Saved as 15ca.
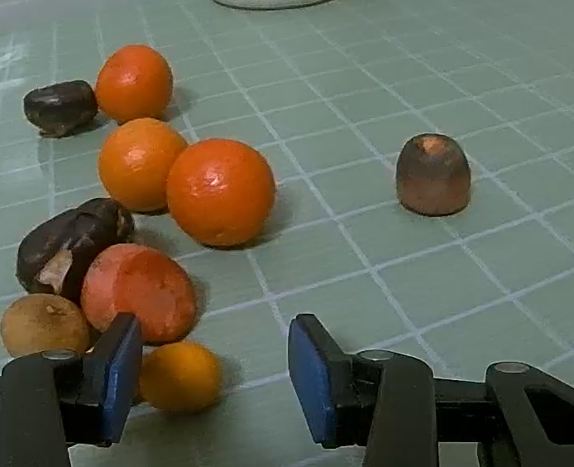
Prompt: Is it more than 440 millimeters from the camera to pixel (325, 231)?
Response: No.

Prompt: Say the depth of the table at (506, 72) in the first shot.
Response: Approximately 338 millimeters.

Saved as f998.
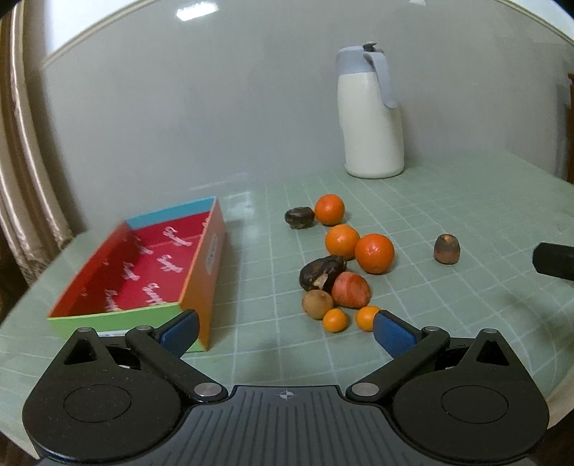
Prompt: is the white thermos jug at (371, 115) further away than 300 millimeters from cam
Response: Yes.

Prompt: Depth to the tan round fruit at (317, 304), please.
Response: Approximately 210 millimeters.

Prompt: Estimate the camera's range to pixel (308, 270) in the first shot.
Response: Approximately 216 millimeters.

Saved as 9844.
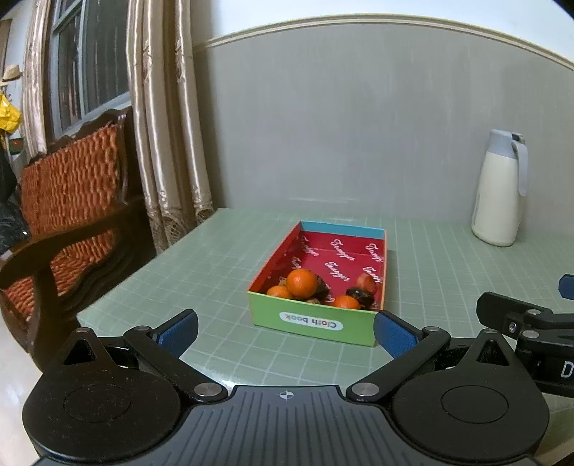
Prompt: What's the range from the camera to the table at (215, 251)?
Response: Approximately 546 millimeters.

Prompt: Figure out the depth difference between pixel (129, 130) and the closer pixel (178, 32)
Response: Approximately 167 millimeters.

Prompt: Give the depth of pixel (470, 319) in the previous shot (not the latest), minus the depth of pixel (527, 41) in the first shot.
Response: -198 millimeters.

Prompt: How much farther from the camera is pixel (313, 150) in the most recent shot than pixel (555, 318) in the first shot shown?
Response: 494 millimeters.

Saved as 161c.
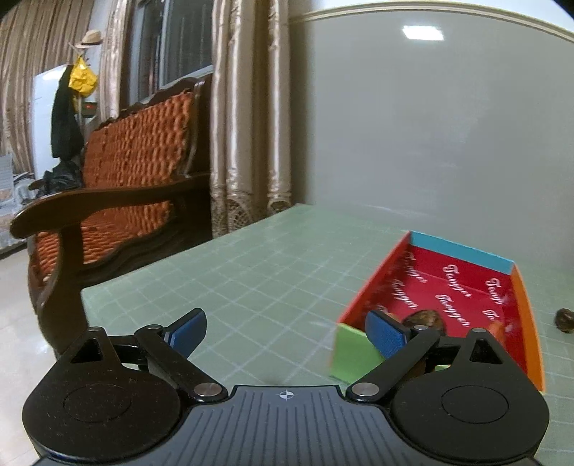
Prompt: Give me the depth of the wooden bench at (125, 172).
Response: Approximately 965 millimeters.

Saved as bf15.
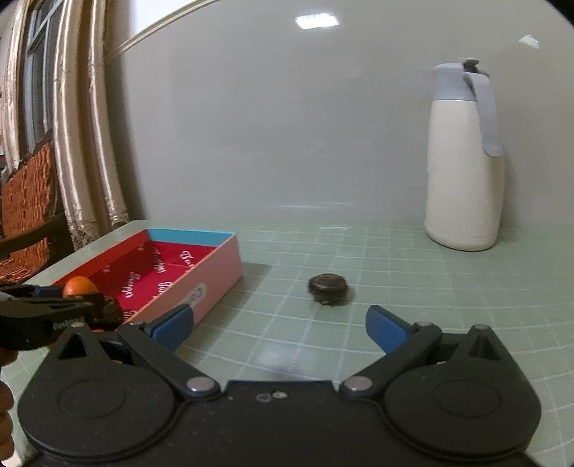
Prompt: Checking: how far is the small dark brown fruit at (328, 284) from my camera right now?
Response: Approximately 248 millimeters.

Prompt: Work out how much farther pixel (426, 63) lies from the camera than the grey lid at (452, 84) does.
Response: Approximately 80 millimeters.

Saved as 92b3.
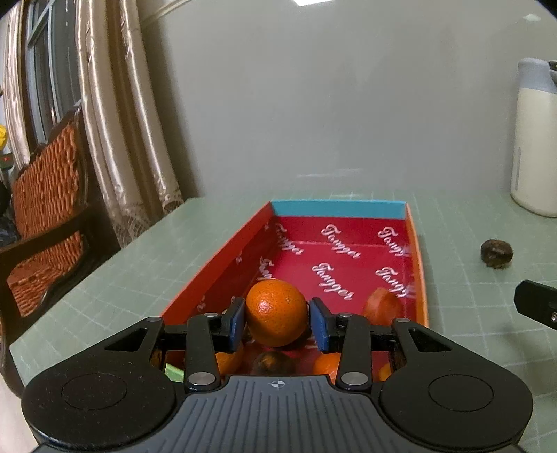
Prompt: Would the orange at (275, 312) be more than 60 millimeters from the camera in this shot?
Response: Yes.

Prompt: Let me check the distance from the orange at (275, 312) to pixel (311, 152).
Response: Approximately 439 millimeters.

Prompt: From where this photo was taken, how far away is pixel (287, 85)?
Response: Approximately 451 millimeters.

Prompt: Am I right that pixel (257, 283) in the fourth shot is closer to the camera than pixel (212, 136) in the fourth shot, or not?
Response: Yes.

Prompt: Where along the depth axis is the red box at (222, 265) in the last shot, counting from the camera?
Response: Approximately 229 millimeters.

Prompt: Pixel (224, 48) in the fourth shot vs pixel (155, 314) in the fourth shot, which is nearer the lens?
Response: Pixel (155, 314) in the fourth shot.

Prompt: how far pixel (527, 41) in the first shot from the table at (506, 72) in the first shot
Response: Approximately 58 millimeters.

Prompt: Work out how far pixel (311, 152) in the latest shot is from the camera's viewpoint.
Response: Approximately 504 millimeters.

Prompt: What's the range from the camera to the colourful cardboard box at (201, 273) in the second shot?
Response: Approximately 240 millimeters.

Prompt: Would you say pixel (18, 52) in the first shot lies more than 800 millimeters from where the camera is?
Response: No.

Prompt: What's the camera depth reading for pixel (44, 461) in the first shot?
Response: Approximately 70 millimeters.

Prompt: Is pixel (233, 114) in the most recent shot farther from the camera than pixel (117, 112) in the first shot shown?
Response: Yes.

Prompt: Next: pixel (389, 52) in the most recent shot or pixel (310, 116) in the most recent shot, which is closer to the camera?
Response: Pixel (389, 52) in the most recent shot.

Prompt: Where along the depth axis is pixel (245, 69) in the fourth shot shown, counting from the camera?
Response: Approximately 536 millimeters.

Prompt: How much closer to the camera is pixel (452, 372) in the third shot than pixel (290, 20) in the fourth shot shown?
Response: 485 millimeters.

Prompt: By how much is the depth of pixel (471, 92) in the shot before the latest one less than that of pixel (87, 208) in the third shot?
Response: 593 millimeters.

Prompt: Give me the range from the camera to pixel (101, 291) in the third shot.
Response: Approximately 678 millimeters.

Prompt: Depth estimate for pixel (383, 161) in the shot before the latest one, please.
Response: Approximately 430 millimeters.

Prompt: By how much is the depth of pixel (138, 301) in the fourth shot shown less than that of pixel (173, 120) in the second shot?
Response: 244 millimeters.

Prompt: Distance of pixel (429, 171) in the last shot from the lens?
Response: Approximately 428 millimeters.

